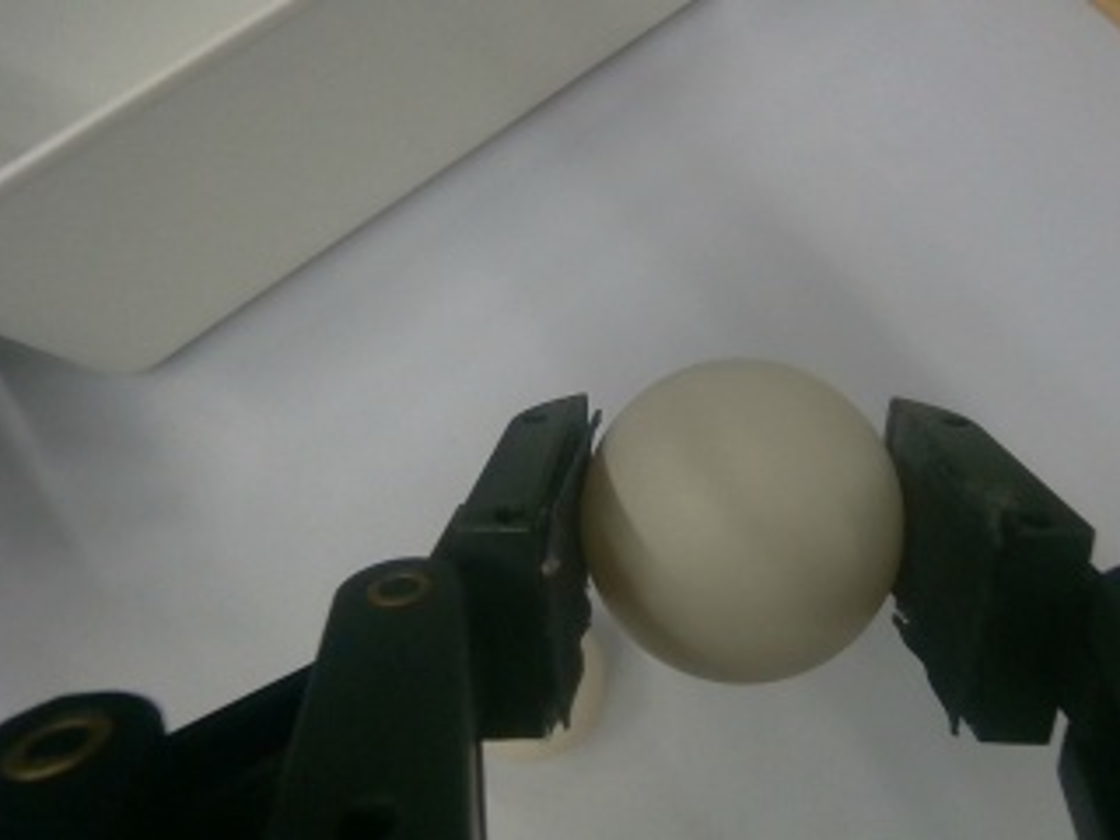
A grasp on the cream ping-pong ball at column 740, row 519 requires a jaw opening of about 0.038 metres.
Measured from the camera, the cream ping-pong ball at column 740, row 519 is 0.086 metres away.
